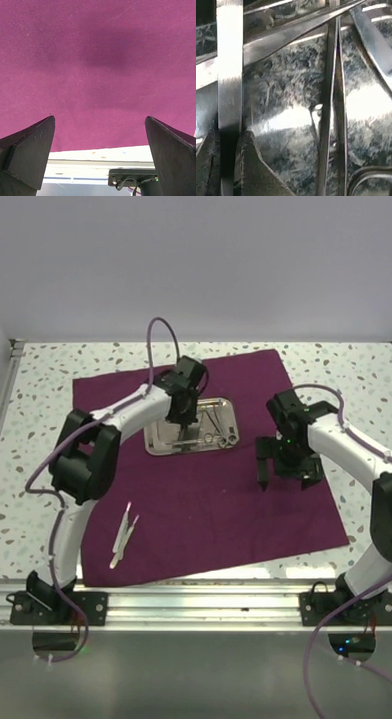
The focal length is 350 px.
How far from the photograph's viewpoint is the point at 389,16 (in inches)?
5.82

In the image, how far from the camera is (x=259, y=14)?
0.140m

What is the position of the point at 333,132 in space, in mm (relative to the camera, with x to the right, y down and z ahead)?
(17, 15, 160)

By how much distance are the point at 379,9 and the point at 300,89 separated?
0.047m

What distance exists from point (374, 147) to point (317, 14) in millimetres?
67

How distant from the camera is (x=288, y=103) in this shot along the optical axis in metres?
0.153

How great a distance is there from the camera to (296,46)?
0.480 feet

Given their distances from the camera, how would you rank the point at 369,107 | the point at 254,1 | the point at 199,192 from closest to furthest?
the point at 199,192
the point at 254,1
the point at 369,107

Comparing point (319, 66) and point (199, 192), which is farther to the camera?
point (319, 66)

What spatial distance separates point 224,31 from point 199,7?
0.022 m

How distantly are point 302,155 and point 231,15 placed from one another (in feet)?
0.244

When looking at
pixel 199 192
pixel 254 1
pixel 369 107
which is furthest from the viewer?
pixel 369 107

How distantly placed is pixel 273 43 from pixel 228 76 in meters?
0.027

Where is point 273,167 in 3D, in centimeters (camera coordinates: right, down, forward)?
(-1.0, 3.2, 16.2)

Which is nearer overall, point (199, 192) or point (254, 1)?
point (199, 192)

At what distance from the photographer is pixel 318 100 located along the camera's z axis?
15.5 cm

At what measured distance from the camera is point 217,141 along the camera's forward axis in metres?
0.125

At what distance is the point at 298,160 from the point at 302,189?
15mm

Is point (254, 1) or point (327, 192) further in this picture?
point (327, 192)

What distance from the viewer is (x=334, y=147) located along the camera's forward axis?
16.3 cm

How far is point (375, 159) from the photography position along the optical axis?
0.168m

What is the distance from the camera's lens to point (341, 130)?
160 millimetres

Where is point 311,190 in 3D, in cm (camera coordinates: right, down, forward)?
(0.8, 4.4, 16.8)
